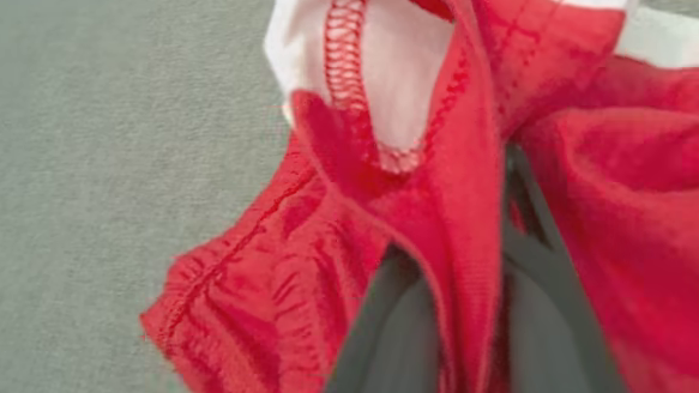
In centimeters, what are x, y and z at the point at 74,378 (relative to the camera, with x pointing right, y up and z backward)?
(-10.3, -6.8, -25.5)

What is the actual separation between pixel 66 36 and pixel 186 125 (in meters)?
0.15

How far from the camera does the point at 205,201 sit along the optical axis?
0.25 meters

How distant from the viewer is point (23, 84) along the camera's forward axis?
0.37 metres

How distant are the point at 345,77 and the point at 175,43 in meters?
0.23

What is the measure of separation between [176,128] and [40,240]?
0.08 meters

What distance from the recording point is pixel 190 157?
10.41 inches

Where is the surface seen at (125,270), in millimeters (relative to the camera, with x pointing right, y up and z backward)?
(-88, -28, -260)

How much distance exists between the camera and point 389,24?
0.10 m

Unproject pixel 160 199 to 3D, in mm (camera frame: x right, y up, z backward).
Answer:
(-78, 0, -265)

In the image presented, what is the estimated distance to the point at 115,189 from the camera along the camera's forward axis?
28.3cm

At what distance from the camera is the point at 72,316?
0.27 meters

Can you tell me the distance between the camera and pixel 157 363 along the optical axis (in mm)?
234

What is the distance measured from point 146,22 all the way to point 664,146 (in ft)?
0.96

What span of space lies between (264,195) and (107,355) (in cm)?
9.1

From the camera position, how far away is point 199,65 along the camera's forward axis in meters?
0.29

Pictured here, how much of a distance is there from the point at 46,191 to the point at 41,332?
0.07m

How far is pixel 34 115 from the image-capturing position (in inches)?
13.65
